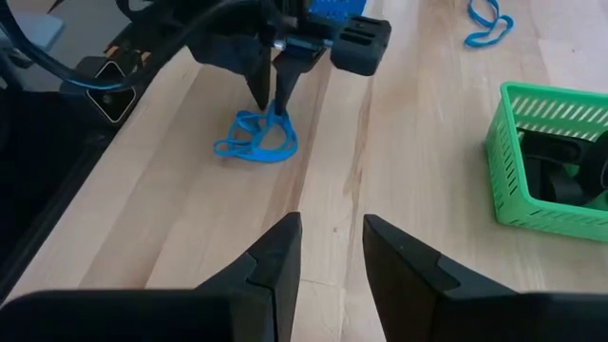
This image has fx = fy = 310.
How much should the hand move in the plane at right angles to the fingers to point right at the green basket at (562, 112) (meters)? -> Depth aside, aligning with the green basket needs a move of 0.202m right and 0.014m up.
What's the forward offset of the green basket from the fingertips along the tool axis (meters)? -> Depth-wise, along the approach, the green basket lies in front of the fingers by 0.158m.
